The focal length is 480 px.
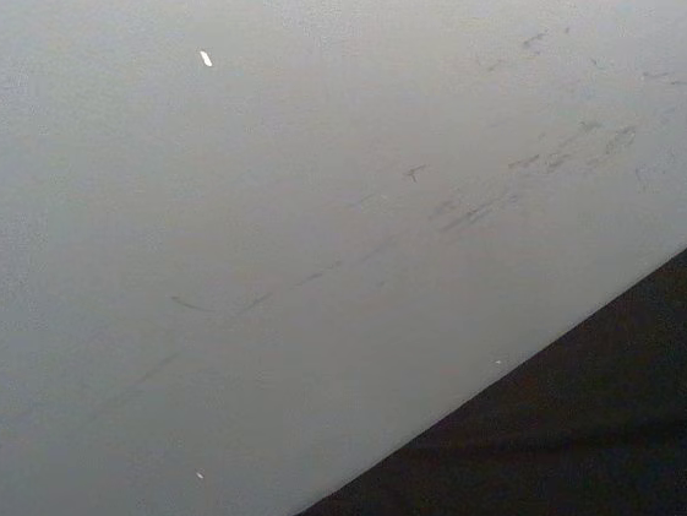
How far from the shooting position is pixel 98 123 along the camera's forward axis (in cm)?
32.1

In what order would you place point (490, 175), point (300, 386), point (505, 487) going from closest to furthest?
point (505, 487) < point (300, 386) < point (490, 175)

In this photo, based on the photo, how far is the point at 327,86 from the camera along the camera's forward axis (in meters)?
0.36

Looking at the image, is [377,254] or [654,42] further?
[654,42]

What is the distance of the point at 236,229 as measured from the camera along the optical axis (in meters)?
0.36

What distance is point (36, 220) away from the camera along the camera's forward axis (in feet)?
1.04

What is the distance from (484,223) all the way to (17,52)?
0.36 metres

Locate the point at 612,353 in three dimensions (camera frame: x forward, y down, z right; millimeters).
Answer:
(370, 76, 213)

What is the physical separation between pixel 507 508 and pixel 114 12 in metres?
0.40

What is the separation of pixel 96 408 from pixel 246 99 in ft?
0.80

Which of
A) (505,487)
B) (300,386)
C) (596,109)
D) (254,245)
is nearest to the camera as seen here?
(505,487)

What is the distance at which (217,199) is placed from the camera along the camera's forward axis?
13.81 inches

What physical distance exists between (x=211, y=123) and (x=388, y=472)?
0.29m

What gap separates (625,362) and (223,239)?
0.32 m

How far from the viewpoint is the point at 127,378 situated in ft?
1.14

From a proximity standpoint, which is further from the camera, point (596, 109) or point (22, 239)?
point (596, 109)

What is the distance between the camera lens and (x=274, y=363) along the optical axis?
0.38 metres

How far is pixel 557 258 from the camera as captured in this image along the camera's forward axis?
451 mm

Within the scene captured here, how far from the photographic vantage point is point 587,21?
1.406 feet

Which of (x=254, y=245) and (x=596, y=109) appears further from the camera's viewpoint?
(x=596, y=109)

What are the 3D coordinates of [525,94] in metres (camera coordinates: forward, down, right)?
(0.419, -0.144, 0.161)

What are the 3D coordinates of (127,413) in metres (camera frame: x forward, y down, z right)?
(0.350, 0.112, -0.155)

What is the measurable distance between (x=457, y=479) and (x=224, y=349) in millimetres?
194
